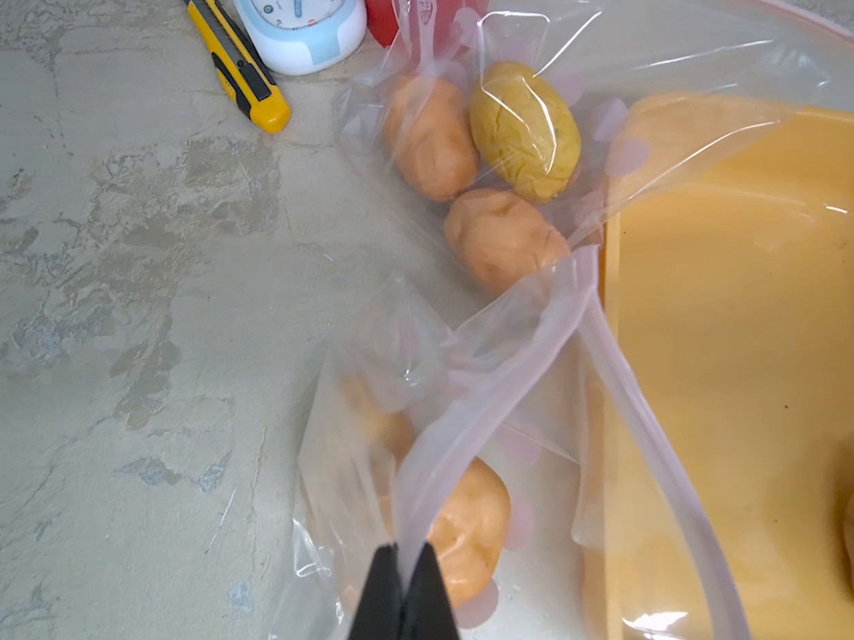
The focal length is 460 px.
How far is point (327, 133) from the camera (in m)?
0.371
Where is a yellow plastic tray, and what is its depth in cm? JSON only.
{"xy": [815, 293], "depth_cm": 34.8}
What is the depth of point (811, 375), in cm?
33.1
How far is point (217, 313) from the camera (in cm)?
33.0
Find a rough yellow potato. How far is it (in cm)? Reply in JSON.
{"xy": [523, 125], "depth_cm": 27.8}
